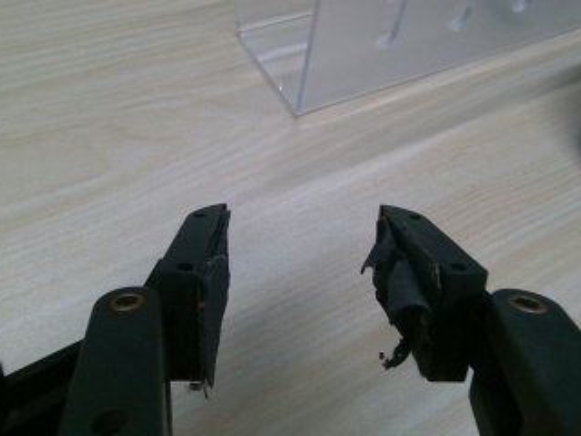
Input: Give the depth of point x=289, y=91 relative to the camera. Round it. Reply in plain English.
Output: The z-distance from the camera to point x=289, y=91 is 18 cm.
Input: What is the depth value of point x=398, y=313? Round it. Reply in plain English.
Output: The camera sees point x=398, y=313 at a depth of 8 cm.
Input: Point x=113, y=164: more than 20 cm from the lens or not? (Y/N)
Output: N.
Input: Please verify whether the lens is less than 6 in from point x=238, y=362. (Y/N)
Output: Y.
